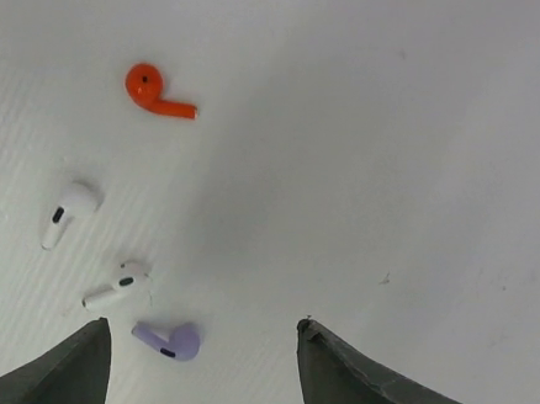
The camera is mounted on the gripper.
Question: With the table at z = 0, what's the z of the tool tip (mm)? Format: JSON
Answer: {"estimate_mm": 82}

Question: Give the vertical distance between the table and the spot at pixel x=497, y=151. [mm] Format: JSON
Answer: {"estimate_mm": 0}

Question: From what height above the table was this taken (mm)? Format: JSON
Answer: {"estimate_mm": 219}

